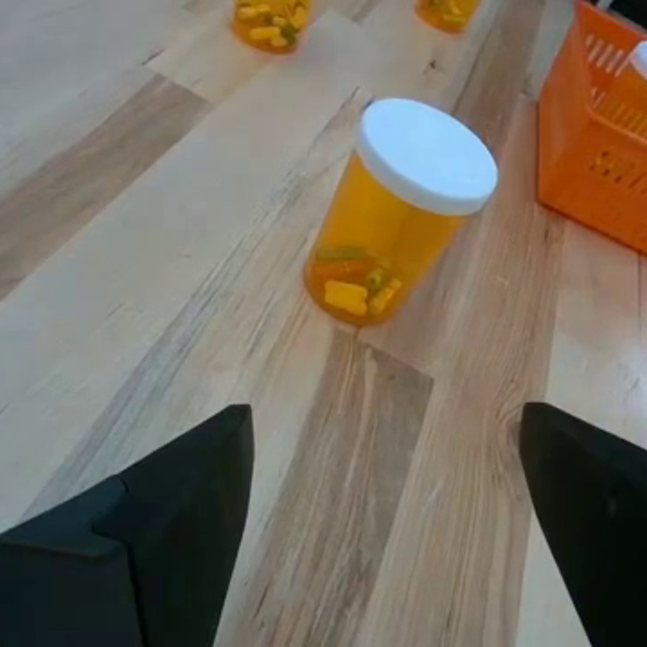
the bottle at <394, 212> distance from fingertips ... 8 cm
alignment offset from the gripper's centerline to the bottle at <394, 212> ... right: 1 cm and up: 3 cm
